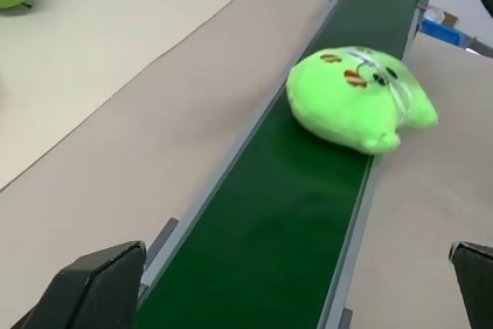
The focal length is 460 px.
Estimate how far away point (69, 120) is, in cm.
37.5
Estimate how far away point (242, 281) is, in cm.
21.9
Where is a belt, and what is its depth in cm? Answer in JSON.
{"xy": [258, 287], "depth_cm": 21.8}
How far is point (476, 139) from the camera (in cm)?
48.7
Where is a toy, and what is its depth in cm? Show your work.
Position in the image: (358, 95)
Opposite edges: (326, 48), (387, 151)
Size in pixels = sqrt((387 - 326)^2 + (151 - 48)^2) = 120 px
Actual size: about 7.7 cm
Distance = focal length * actual size / size in pixels = 460 * 7.7 / 120 = 29.5 cm
